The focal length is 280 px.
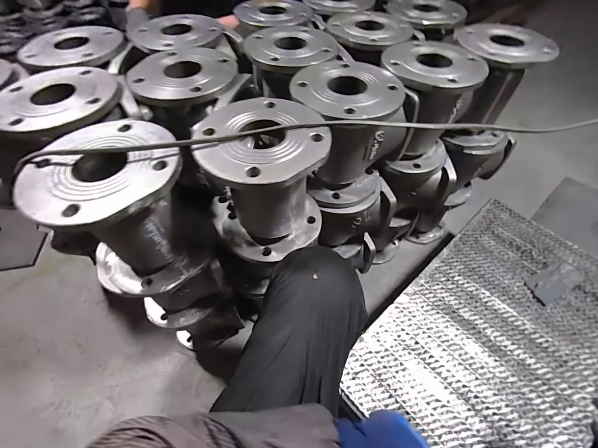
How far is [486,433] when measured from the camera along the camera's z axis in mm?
505

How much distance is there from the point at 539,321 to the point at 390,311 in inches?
12.86

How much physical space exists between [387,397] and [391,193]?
0.404 meters

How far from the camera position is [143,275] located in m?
0.461

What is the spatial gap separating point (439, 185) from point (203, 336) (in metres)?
0.715

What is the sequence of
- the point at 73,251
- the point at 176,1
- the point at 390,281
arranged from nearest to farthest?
the point at 73,251 → the point at 390,281 → the point at 176,1

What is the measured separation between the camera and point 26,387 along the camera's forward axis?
0.712 metres

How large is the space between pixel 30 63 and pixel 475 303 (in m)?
1.013

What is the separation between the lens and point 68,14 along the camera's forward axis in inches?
54.37

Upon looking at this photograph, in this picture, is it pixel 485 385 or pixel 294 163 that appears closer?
pixel 294 163

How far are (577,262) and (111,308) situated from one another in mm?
1262

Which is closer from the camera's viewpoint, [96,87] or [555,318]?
[96,87]

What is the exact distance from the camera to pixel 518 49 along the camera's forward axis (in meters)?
0.530

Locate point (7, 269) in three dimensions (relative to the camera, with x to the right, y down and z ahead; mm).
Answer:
(-924, 144, 901)

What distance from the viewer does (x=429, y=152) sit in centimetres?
63.9

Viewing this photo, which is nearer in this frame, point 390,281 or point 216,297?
point 216,297

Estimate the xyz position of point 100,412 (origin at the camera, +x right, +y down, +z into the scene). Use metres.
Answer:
(-0.476, 0.454, 0.682)

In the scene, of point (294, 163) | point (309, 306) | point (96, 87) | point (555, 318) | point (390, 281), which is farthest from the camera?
point (390, 281)

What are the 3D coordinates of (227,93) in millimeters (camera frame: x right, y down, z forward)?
(-118, -213, 466)

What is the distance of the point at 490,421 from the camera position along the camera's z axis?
51.6 centimetres

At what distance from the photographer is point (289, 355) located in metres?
0.359

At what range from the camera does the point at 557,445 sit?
49.2cm

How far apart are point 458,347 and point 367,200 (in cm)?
36.6
